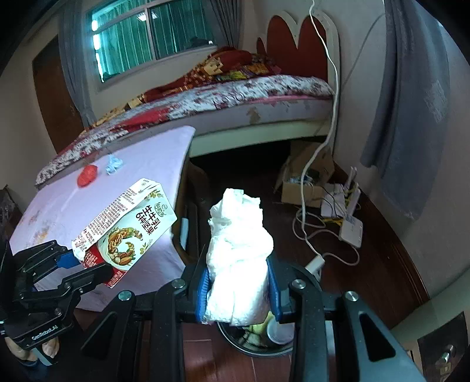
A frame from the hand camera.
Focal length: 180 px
camera proximity the bin vs the bed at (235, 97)	bin
the white router compared to the crumpled white paper wad, nearer	crumpled white paper wad
width (the crumpled white paper wad) (cm)	3.3
